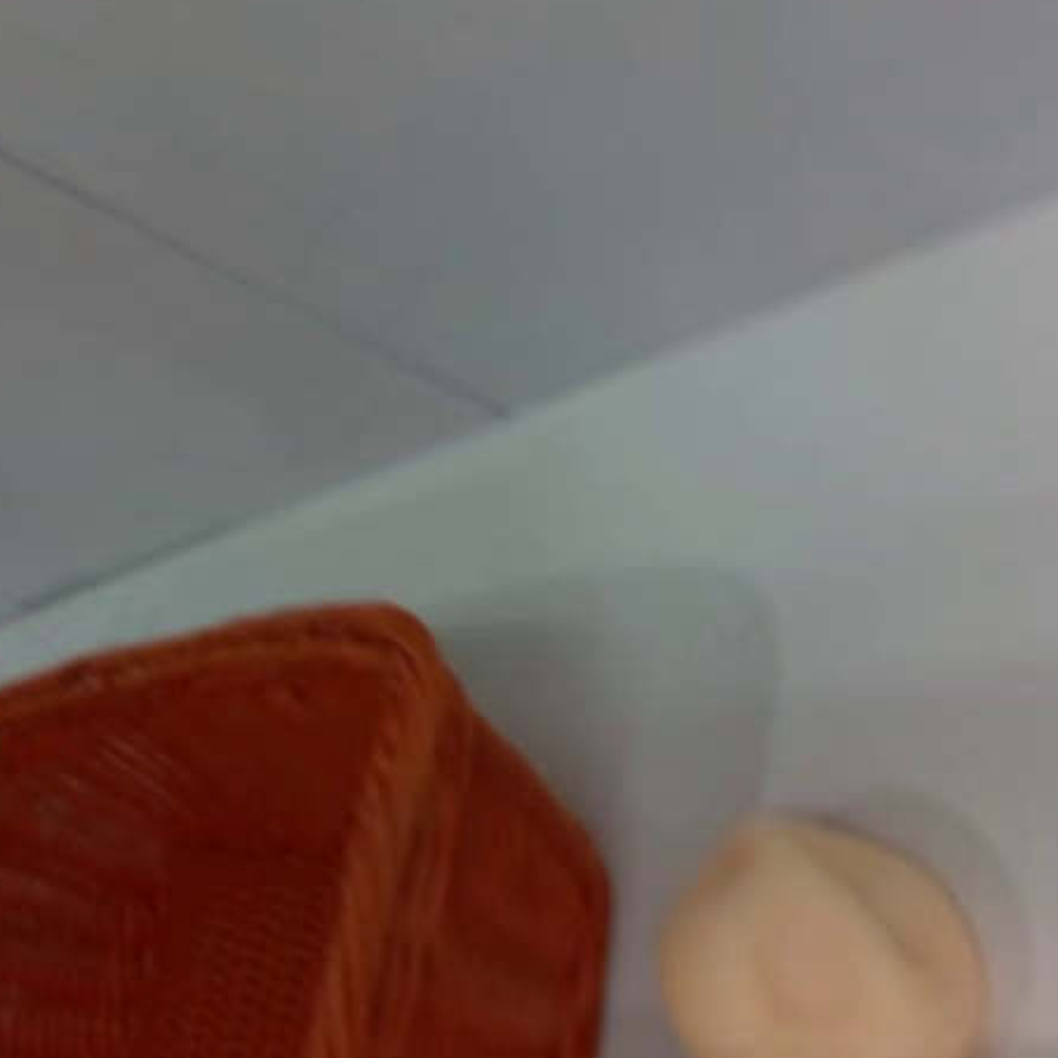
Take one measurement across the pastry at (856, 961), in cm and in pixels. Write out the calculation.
Physical size ≈ 6.0 cm
Endpoints: (659, 961), (983, 961)
Size in pixels = 983 - 659 = 324 px
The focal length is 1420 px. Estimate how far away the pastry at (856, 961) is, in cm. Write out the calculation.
Distance = focal length · physical size / size in pixels = 1420 · 6.0 / 324 = 26.3 cm
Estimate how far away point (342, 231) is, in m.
0.394
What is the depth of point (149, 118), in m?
0.362
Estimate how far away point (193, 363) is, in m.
0.476
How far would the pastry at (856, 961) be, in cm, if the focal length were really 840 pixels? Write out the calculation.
Distance = focal length · physical size / size in pixels = 840 · 6.0 / 324 = 15.6 cm
